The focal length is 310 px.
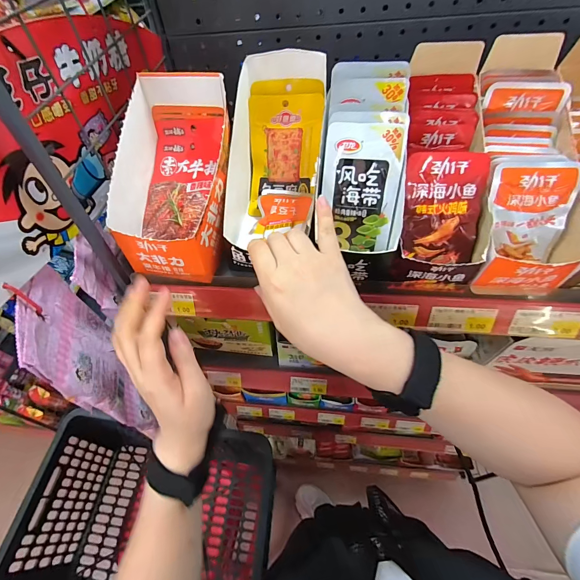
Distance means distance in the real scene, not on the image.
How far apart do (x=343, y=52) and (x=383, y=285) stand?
0.303 meters

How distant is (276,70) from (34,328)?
1.167ft

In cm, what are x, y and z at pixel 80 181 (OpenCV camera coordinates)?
(-21.3, -11.1, 29.0)

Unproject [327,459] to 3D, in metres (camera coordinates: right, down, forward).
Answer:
(0.127, 0.607, 1.192)

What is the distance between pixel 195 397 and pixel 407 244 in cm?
23.9

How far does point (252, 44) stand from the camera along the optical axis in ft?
1.212

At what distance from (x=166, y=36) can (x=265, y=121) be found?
184mm

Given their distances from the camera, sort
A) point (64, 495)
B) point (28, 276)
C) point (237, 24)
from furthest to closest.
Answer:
point (64, 495) > point (237, 24) > point (28, 276)

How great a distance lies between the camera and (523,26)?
1.184ft

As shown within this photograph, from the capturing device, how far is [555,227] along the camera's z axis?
11.81 inches

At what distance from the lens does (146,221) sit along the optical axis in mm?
339

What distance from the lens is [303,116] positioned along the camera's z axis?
353 mm

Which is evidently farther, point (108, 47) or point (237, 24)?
point (237, 24)

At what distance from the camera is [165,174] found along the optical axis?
1.114 feet

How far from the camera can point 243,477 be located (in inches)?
33.10

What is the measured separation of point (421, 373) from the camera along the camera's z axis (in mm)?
229

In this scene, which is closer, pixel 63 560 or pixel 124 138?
pixel 124 138

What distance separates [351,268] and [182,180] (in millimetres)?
207

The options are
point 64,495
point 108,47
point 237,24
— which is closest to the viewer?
point 108,47

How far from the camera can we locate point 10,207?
0.225 meters

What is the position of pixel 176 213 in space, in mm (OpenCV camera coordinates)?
(-126, -85, 326)

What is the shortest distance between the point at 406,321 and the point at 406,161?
0.520 ft
